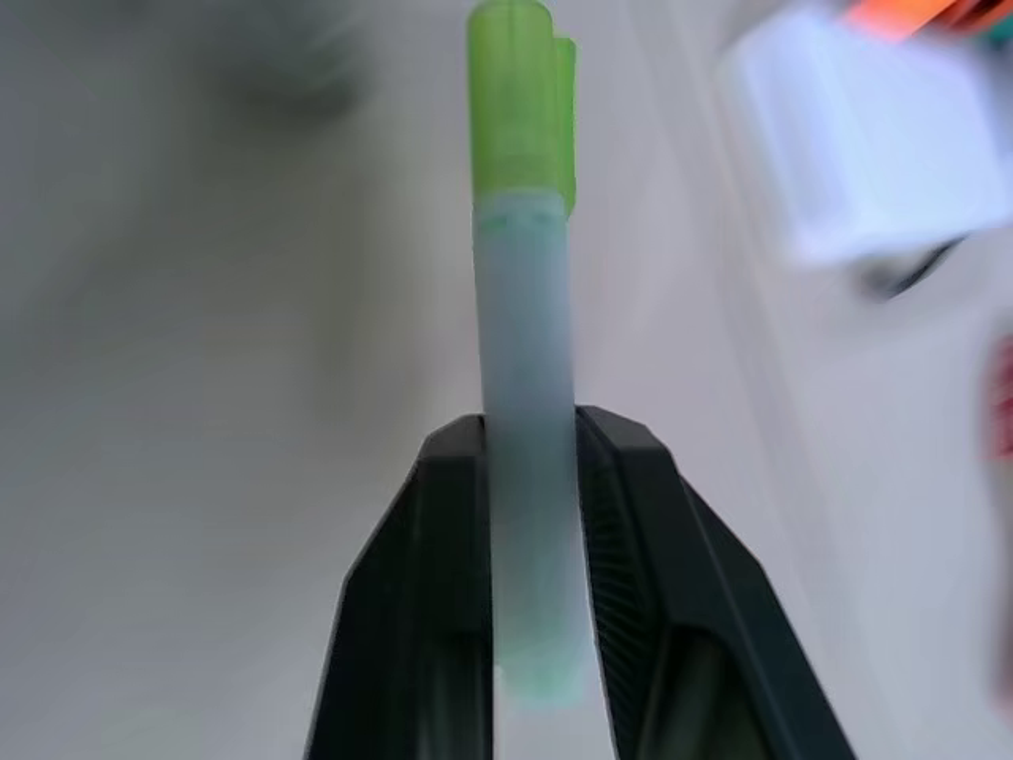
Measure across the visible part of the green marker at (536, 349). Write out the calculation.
True size: about 1.4 cm
Edge pixels: (480, 351), (571, 348)
Size in the image = sqrt((571 - 480)^2 + (351 - 348)^2) = 91 px
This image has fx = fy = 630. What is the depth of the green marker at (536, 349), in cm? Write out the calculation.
Distance = focal length * true size / size in the image = 630 * 1.4 / 91 = 9.7 cm
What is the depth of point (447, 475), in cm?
7.4
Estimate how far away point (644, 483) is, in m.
0.070
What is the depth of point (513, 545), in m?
0.091
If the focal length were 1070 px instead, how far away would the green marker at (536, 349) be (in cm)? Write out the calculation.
Distance = focal length * true size / size in the image = 1070 * 1.4 / 91 = 16.5 cm
